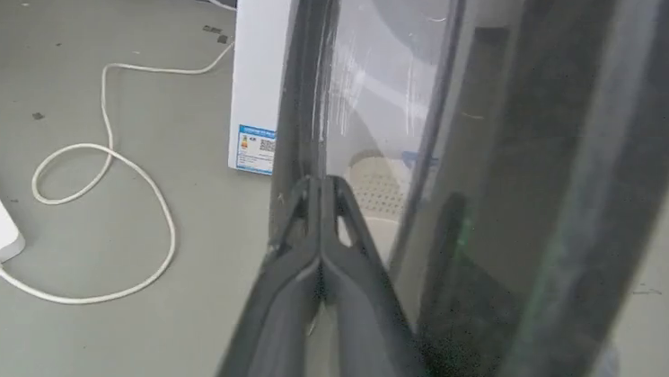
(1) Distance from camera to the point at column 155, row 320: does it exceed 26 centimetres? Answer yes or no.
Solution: yes
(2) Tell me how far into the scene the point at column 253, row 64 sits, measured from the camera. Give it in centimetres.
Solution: Looks like 58.6 centimetres.
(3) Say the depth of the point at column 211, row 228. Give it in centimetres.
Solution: Close to 72.6 centimetres.
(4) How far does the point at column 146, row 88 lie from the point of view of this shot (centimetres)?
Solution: It's about 88.8 centimetres away.
